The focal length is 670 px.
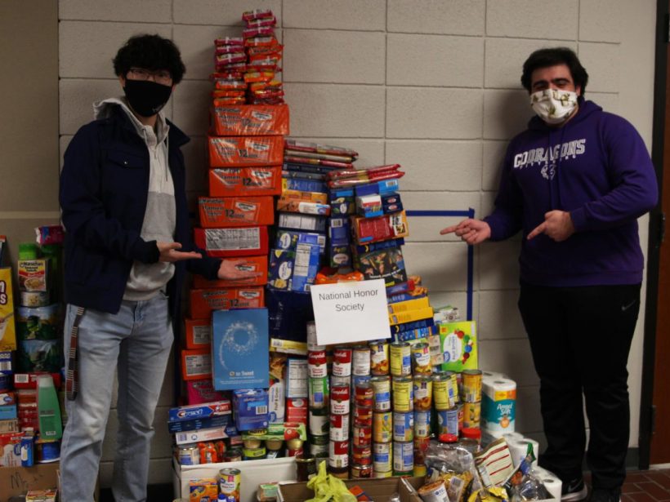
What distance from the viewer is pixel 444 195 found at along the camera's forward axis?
10.1 ft

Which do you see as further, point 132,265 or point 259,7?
point 259,7

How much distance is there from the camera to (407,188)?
304 cm

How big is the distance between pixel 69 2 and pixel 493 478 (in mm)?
2566

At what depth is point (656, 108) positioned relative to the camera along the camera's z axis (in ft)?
10.5

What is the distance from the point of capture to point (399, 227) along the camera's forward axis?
2741mm

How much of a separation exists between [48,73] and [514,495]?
2.52 meters

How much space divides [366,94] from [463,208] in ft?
2.27

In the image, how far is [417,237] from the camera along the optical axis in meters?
3.07

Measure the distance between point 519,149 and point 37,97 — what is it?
2057 mm

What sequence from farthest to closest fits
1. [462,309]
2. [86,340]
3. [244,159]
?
[462,309], [244,159], [86,340]

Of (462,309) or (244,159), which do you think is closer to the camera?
(244,159)

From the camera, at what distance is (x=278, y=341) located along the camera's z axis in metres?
2.74

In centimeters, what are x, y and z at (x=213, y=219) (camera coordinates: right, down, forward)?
(-48, -13, 265)

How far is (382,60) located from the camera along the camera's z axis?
9.78ft

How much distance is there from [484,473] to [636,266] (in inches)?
40.3

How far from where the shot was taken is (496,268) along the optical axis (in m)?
3.17

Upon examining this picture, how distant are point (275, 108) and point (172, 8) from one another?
0.64 m

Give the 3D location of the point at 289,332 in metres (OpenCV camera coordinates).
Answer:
(-0.19, 0.34, 2.76)

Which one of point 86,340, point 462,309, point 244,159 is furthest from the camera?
point 462,309

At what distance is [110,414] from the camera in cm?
286

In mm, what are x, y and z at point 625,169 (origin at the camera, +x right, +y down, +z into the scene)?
(1124, -316, 2589)
